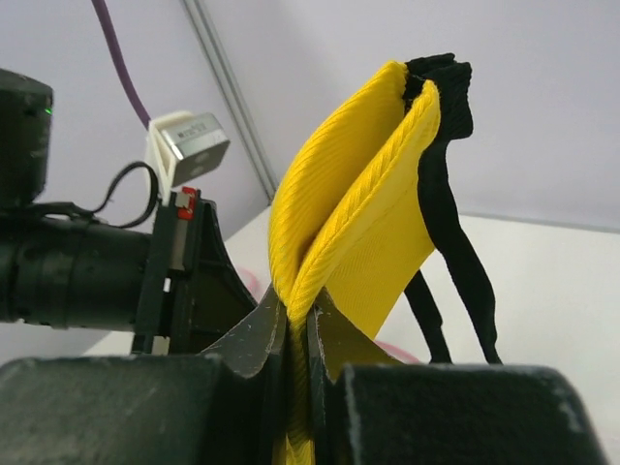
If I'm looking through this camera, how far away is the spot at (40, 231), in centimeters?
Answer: 18.7
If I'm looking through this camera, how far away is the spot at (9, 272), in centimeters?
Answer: 17.4
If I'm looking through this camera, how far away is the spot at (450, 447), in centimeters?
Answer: 3.0
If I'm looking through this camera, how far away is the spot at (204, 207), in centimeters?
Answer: 22.7
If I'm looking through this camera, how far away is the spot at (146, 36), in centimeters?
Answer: 66.1
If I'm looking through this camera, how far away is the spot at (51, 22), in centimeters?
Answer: 56.5
